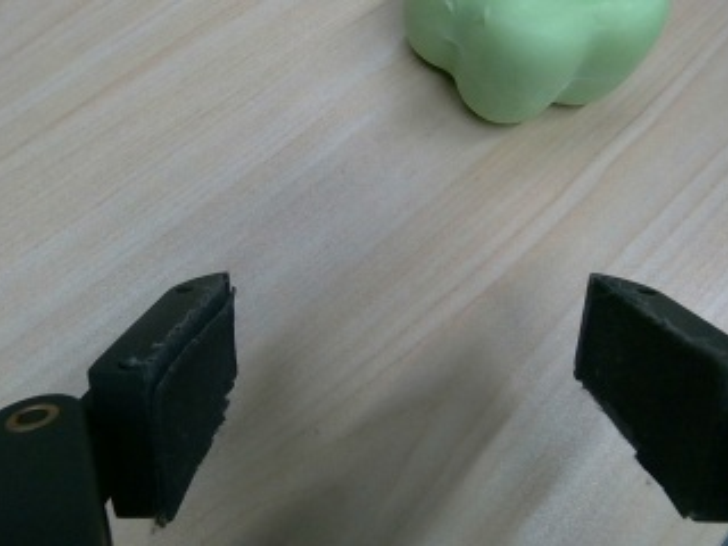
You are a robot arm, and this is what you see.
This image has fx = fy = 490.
How far off is the spot at (249, 171) from whoever took this picture? (in centimetres) Leave out the unit. 13.3
How far away from the viewer does the spot at (622, 351) sit? (in centimetres) Leave out the unit. 8.3
Give me the depth of the spot at (635, 399). (in centimetres) Leave out the unit. 8.0
Determine the additional camera distance of the spot at (433, 224) over the spot at (633, 428). (in centimetres) Leave out the unit. 5.2
checking depth order, the spot at (78, 110) or the spot at (692, 483) nearer the camera? spot at (692, 483)
What distance is there between the spot at (692, 483) and the spot at (633, 428)? (in centimetres) Leave out the unit. 1.3
